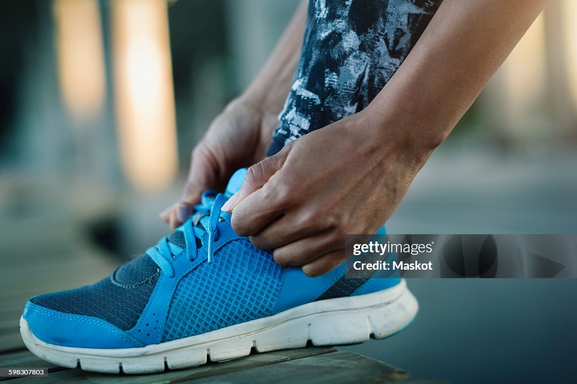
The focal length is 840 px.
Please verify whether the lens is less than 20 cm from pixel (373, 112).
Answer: nope
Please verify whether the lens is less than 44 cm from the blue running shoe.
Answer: nope
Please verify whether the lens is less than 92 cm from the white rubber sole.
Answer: yep
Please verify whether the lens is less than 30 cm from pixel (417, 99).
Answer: nope
